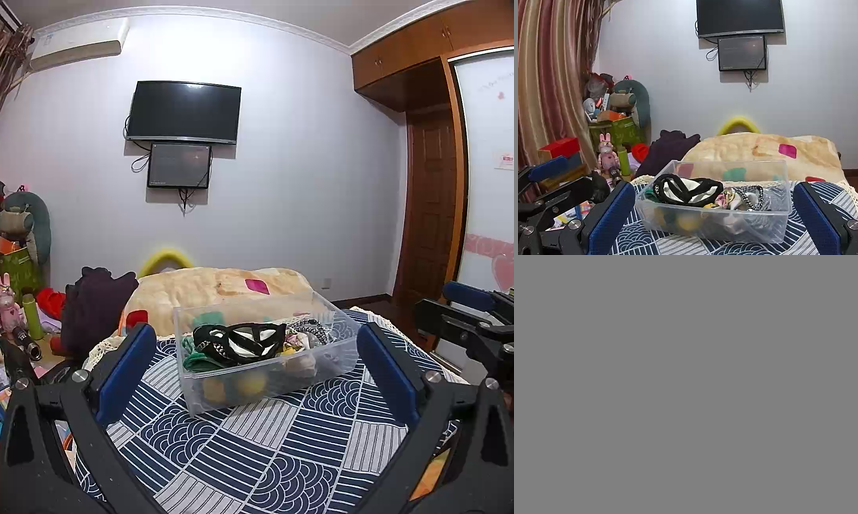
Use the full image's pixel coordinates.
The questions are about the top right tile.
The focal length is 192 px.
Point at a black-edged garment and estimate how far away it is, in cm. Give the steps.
Pixel: (686, 191)
Opposite edges: (652, 186), (719, 194)
Size in pixels = √((719 − 652)² + (194 − 186)²) = 67 px
True size ≈ 11.0 cm
Distance from the camera = focal length × true size / size in pixels = 192 × 11.0 / 67 = 31.5 cm
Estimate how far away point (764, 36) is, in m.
1.431
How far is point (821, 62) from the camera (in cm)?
135.3
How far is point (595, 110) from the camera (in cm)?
169.4
